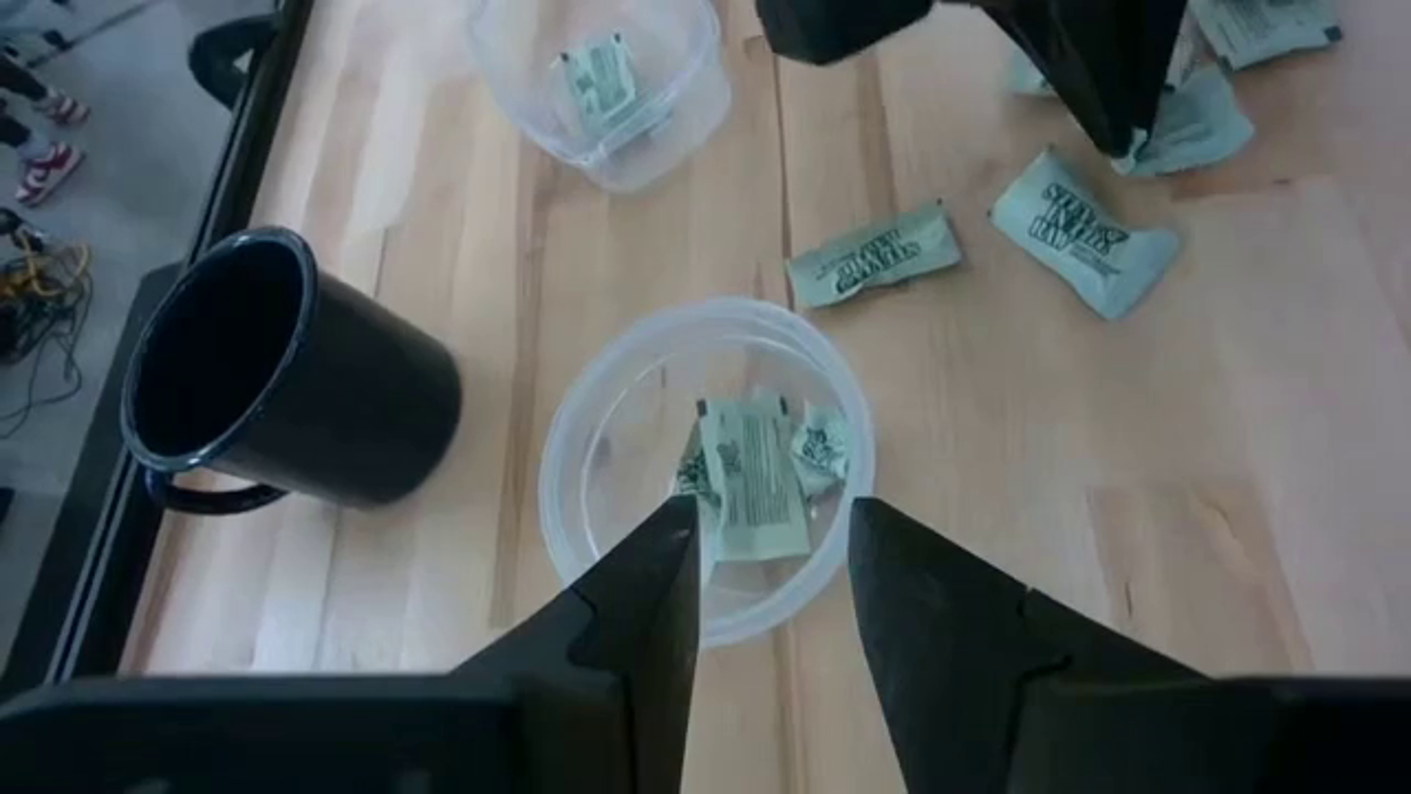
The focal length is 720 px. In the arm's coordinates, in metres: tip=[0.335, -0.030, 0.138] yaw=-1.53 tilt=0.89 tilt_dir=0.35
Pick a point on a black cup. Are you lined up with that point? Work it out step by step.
Black cup: at (292, 389)
Spot straight below the gripper: (898, 653)
Gap right in the picture ≈ -0.188 m
Gap up in the picture ≈ 0.087 m
Picture right, in the arm's axes = (cos(yaw), sin(yaw)) = (cos(-1.53), sin(-1.53)) = (0.041, -0.999)
Picture up, in the arm's axes = (-sin(yaw), cos(yaw)) = (0.999, 0.041)
Move = gap right × picture right + gap up × picture up = -0.188 × (0.041, -0.999) + 0.087 × (0.999, 0.041) = (0.079, 0.191) m
Target = tip + move = (0.335, -0.030) + (0.079, 0.191) = (0.414, 0.161) m
Distance to move = √(0.079² + 0.191²) = 0.207 m
Lined up (within 0.02 m)? 0.207 ≥ 0.02, so no
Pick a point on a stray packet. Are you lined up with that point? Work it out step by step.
Stray packet: at (1110, 261)
Spot straight below the gripper: (898, 653)
Gap right in the picture ≈ 0.084 m
Gap up in the picture ≈ 0.114 m
Picture right, in the arm's axes = (cos(yaw), sin(yaw)) = (cos(-1.53), sin(-1.53)) = (0.041, -0.999)
Picture up, in the arm's axes = (-sin(yaw), cos(yaw)) = (0.999, 0.041)
Move = gap right × picture right + gap up × picture up = 0.084 × (0.041, -0.999) + 0.114 × (0.999, 0.041) = (0.117, -0.079) m
Target = tip + move = (0.335, -0.030) + (0.117, -0.079) = (0.452, -0.109) m
Distance to move = √(0.117² + (-0.079)²) = 0.141 m
Lined up (within 0.02 m)? 0.141 ≥ 0.02, so no
